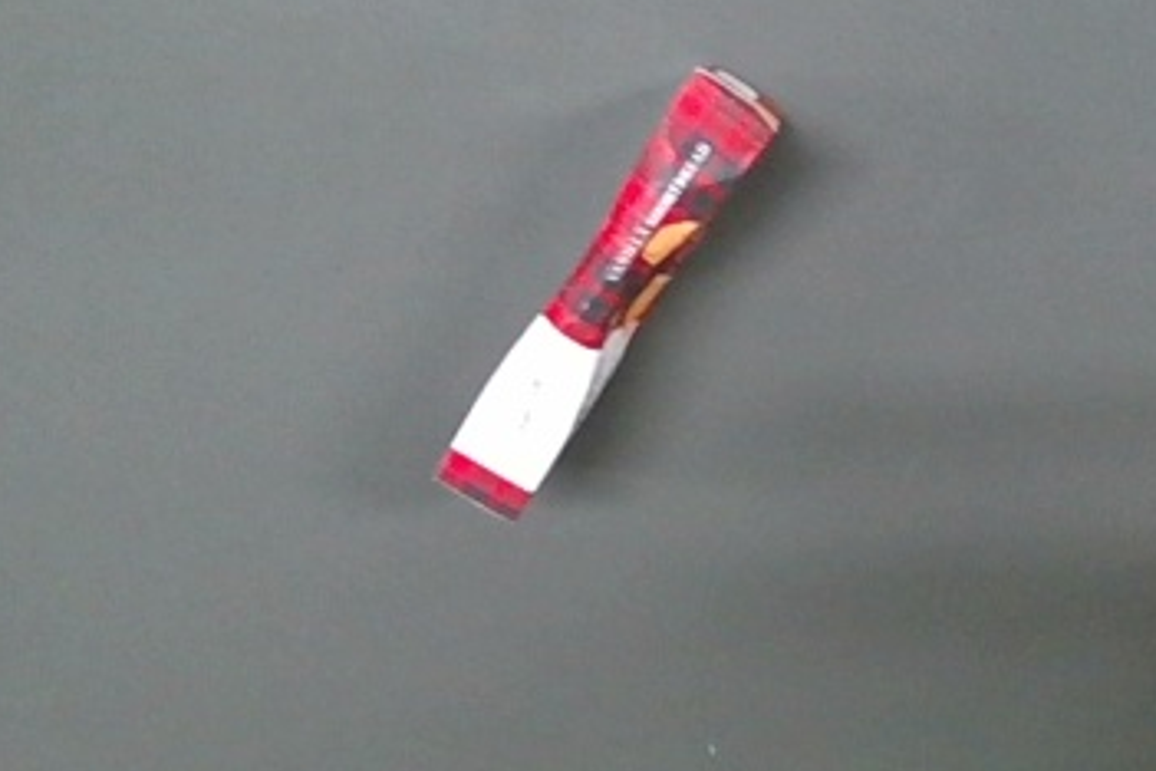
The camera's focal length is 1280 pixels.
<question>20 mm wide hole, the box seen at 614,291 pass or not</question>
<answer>no</answer>
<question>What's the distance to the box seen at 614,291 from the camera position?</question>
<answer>It's roughly 555 mm from the lens.</answer>
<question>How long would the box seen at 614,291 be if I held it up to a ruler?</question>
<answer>Estimated 231 mm.</answer>
